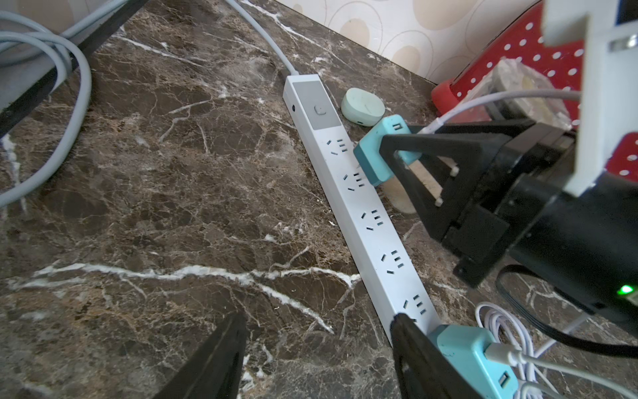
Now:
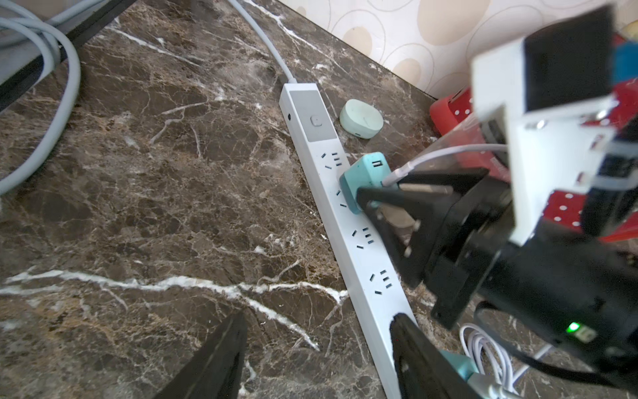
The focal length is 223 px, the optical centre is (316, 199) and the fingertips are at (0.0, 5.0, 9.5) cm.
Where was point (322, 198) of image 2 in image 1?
[329, 184]
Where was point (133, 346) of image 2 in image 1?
[154, 333]
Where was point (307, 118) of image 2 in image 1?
[311, 107]
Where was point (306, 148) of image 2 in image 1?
[312, 136]
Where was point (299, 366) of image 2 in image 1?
[315, 349]
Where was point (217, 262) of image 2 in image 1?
[229, 251]
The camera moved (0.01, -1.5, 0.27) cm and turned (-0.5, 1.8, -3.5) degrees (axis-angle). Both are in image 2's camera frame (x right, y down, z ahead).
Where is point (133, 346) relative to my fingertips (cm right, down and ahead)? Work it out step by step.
In image 1: (154, 333)
Lens distortion: small
Corrected for the turn = (154, 333) rotated by (0.5, -1.8, 3.5) degrees = (136, 323)
Shift in y = 323 - 346 = -23 px
Pixels from centre = 323 - 199 = 124 px
Depth = (focal length * move down - pixels from centre * move ahead) / shift = (223 * (-1.5) - 124 * 0.27) / (-23) = (-334.5 - 33.48) / (-23) = -367.98 / (-23) = 16.0 cm
Right of the camera: about -13.1 cm
Down from the camera: about 9.9 cm
Offset = (right, down, depth) - fingertips = (-13.1, 9.9, 16.0) - (0.0, 5.0, 9.5) = (-13.1, 4.9, 6.5) cm
Between the fingers? no
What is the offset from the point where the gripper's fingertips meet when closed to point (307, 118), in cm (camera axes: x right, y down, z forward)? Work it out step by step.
In image 1: (311, 107)
Lens distortion: small, but non-square pixels can throw off triangulation
Estimated depth: about 25.2 cm
Right of the camera: about -1.0 cm
Down from the camera: about -8.5 cm
Offset = (right, down, depth) - fingertips = (-1.0, -8.5, 25.2) - (0.0, 5.0, 9.5) = (-1.0, -13.5, 15.7) cm
Between the fingers? no
